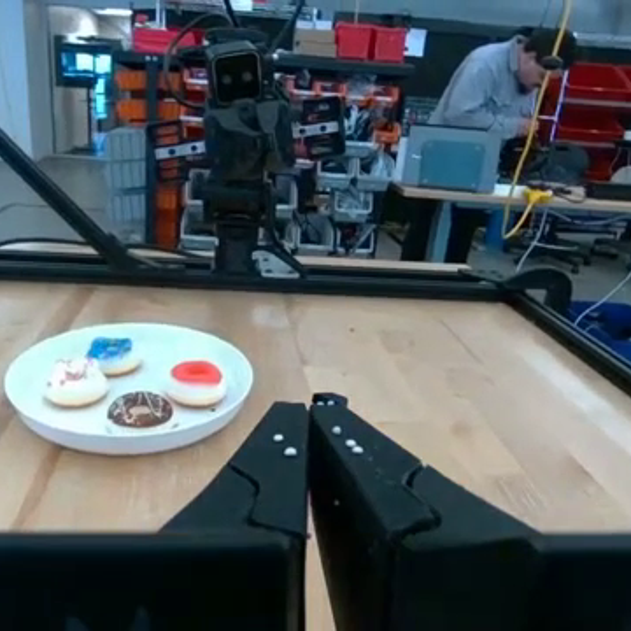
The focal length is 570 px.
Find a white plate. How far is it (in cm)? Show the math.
Location: (77, 428)
Opposite edges: (6, 389), (249, 389)
Span in pixels = 249 - 6 = 243 px
True span ≈ 18.2 cm
Depth = focal length · true span / span in pixels = 570 · 18.2 / 243 = 42.7 cm
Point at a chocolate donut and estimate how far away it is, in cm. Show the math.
Location: (139, 411)
Opposite edges: (107, 410), (172, 410)
Span in pixels = 172 - 107 = 65 px
True span ≈ 4.8 cm
Depth = focal length · true span / span in pixels = 570 · 4.8 / 65 = 42.1 cm
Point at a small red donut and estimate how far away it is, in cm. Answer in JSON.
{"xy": [198, 370], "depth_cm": 45.9}
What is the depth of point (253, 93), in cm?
53.3
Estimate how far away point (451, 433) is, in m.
0.43
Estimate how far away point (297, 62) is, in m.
2.27
